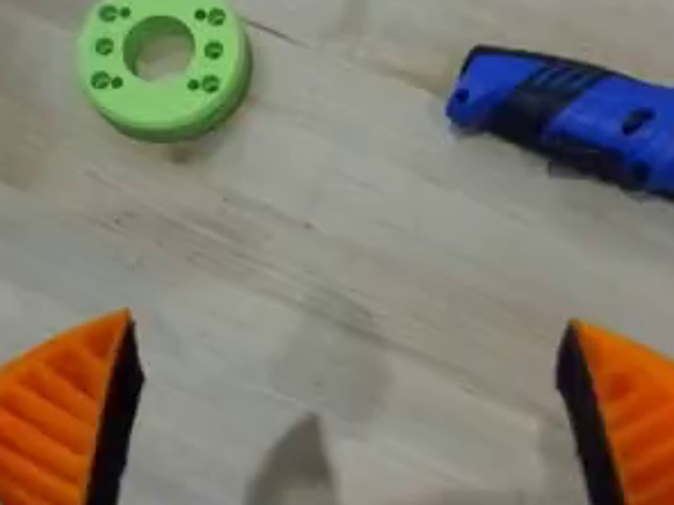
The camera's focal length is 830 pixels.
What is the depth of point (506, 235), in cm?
42.8
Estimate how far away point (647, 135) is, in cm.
39.4
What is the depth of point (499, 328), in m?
0.42
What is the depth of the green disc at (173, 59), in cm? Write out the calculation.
Real span ≈ 8.9 cm
Edge pixels: (78, 59), (249, 59)
Span in pixels = 249 − 78 = 171 px
Distance from the camera = focal length × real span ÷ span in pixels = 830 × 8.9 ÷ 171 = 43.2 cm
